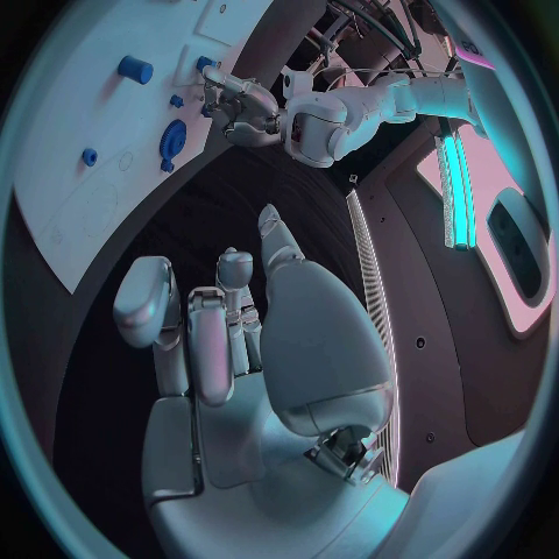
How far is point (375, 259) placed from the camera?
1691mm

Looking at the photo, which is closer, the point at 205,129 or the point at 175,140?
the point at 175,140

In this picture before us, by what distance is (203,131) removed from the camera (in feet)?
0.925

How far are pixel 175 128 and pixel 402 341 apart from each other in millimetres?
1696

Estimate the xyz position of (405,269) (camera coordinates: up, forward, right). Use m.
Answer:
(0.083, 1.297, 1.354)

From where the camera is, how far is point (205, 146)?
35.3 centimetres

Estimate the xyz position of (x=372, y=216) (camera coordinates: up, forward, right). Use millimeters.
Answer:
(751, 1988, 1426)

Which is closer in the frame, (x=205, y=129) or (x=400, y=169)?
(x=205, y=129)

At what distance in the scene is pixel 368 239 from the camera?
189.8 cm

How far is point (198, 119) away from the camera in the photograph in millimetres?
235

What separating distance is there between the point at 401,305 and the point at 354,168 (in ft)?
7.456

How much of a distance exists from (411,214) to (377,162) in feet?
4.572

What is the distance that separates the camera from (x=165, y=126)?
166mm

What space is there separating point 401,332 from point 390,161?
2.351 metres

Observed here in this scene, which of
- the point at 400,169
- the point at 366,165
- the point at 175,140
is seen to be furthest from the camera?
the point at 366,165

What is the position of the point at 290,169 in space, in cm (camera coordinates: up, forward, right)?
(103.1, 166.0, 17.9)

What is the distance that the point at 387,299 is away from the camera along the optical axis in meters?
1.370

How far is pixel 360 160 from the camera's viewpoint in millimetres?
2308

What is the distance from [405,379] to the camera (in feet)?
3.026

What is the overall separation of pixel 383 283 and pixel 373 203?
3.916ft

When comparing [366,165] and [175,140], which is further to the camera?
[366,165]

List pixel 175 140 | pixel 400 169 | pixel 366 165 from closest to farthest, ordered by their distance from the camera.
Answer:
pixel 175 140, pixel 400 169, pixel 366 165

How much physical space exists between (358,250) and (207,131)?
2.132 m
